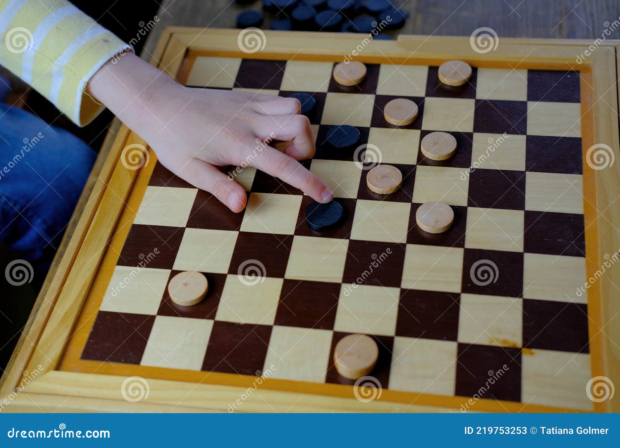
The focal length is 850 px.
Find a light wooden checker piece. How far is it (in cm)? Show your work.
Position in the image: (188, 288)
Opposite edges: (169, 294), (207, 282)
Span in the image = √((207 - 169)² + (294 - 282)²) = 40 px
Physical span ≈ 2.2 cm
Distance = focal length · physical span / span in the image = 850 · 2.2 / 40 = 46.8 cm
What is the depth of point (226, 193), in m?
0.506
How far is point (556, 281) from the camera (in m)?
0.453
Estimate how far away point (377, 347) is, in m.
0.432
